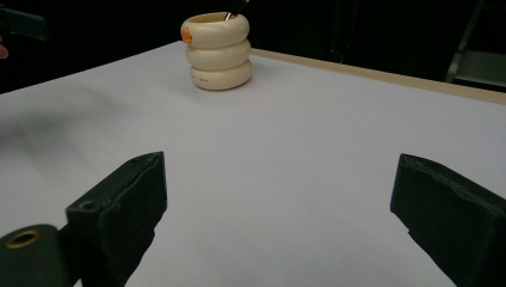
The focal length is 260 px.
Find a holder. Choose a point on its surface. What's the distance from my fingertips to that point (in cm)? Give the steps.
Where the fingertips would meet: pixel (273, 158), depth ~ 11.2 cm
Holder: pixel (218, 50), depth ~ 37.0 cm
Ahead = object depth - fingertip depth = 37.0 - 11.2 = 25.8 cm
Right of the fingertips ~ -5.7 cm
Down from the fingertips ~ -13.9 cm
Distance = sqrt(ahead**2 + right**2 + down**2) = sqrt(25.8**2 + (-5.7)**2 + (-13.9)**2) = 29.9 cm
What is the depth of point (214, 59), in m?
0.373
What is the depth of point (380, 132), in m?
0.286
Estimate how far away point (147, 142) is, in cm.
30.5
